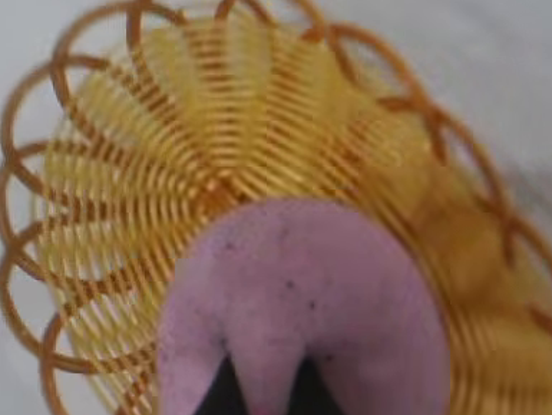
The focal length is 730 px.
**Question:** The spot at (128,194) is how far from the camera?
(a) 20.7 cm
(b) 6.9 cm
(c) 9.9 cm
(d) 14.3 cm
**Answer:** (a)

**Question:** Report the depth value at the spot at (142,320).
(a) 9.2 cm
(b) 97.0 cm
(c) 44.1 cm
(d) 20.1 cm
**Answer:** (d)

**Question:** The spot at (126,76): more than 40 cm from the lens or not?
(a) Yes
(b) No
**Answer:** (b)

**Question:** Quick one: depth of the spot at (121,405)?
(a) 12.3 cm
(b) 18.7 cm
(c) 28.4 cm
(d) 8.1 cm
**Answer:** (b)

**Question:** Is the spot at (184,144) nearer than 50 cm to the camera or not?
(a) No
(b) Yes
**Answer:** (b)

